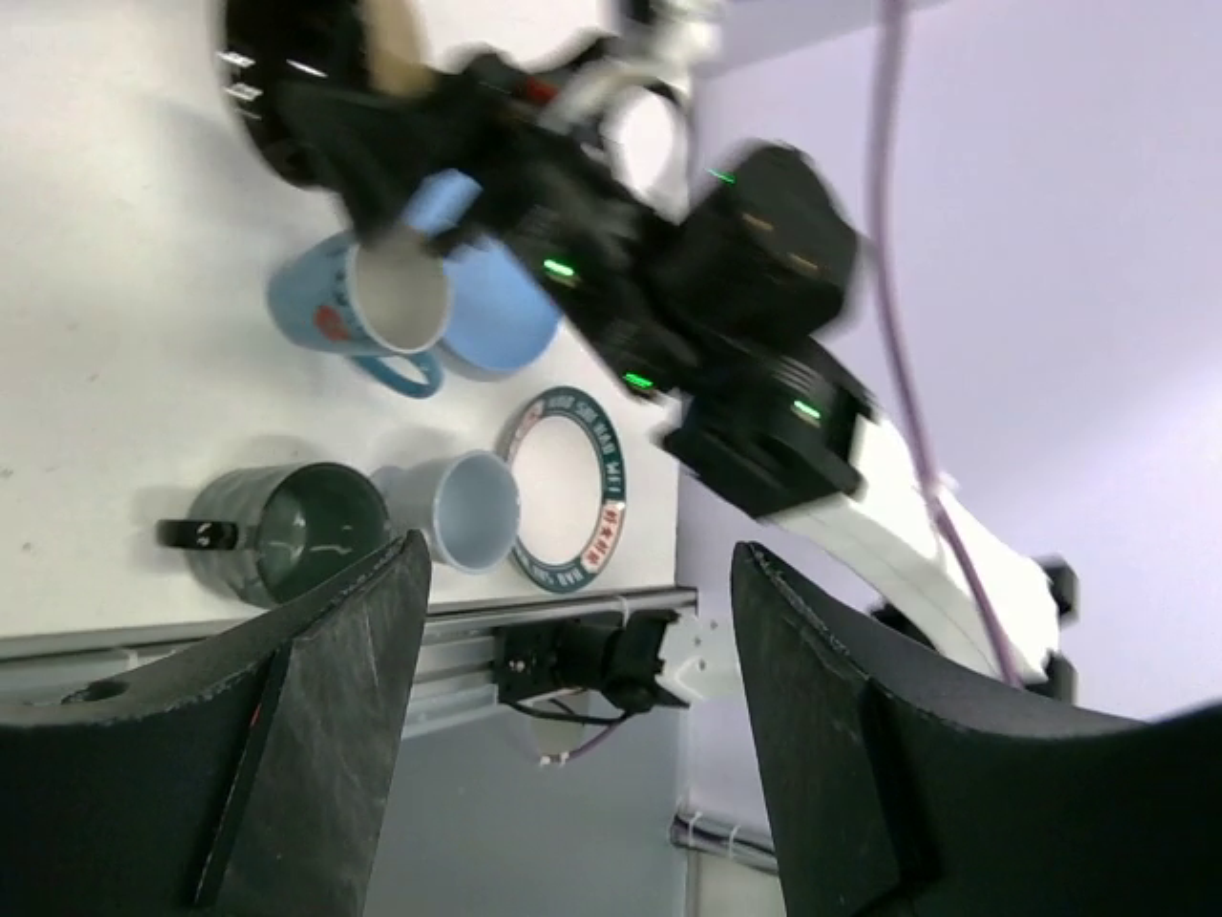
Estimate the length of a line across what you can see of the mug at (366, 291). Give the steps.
Real size ≈ 10.0 cm
Endpoints: (296, 258), (444, 329)
Apparent size = √((444 − 296)² + (329 − 258)²) = 164 px
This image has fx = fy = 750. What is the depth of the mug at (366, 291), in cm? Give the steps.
Depth = focal length × real size ÷ apparent size = 750 × 10.0 ÷ 164 = 45.7 cm
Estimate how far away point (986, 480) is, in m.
0.81
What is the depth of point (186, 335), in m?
0.45
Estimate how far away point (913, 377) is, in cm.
86.1
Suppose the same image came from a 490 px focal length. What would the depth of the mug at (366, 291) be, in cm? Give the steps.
Depth = focal length × real size ÷ apparent size = 490 × 10.0 ÷ 164 = 29.9 cm
